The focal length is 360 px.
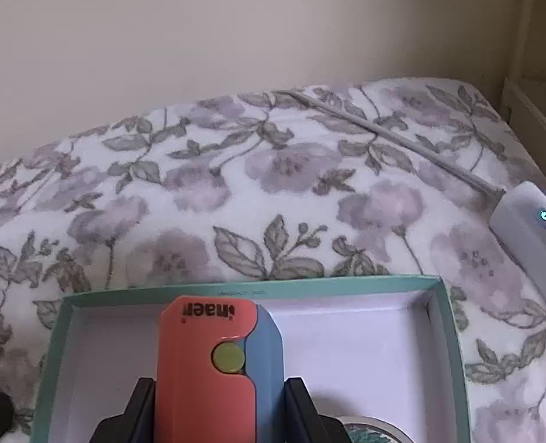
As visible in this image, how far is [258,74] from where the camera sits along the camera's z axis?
0.372 m

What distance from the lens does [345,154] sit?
295mm

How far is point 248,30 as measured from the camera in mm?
340

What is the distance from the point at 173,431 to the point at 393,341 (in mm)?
144

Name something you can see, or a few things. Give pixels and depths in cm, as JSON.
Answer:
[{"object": "round tin", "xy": [375, 437], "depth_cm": 13.0}]

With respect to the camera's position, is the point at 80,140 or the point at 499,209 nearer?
the point at 499,209

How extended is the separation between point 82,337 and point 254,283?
0.399 feet

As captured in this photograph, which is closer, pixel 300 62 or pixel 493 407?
pixel 493 407

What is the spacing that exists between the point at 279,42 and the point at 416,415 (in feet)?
1.167

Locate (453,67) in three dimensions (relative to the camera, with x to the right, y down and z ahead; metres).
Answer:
(0.231, -0.203, 0.387)

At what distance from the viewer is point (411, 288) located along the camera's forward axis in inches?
7.57

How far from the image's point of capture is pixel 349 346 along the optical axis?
19.2 centimetres

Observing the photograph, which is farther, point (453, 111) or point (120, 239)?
point (453, 111)

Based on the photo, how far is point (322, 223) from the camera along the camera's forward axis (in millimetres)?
251

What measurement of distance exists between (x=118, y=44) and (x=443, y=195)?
1.106 ft

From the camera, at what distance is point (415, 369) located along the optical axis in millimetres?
180

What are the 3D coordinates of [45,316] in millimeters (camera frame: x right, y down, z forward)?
(-167, 65, 220)

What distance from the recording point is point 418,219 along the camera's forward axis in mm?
248
